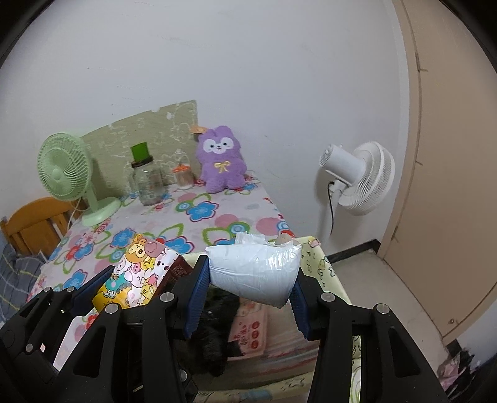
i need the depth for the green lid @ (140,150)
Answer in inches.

18.3 in

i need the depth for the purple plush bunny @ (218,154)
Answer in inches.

21.1 in

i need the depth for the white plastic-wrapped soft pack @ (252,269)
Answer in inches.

3.8 in

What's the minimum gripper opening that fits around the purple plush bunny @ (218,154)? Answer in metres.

0.125 m

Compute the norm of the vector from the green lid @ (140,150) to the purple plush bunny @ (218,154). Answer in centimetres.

23.1 cm

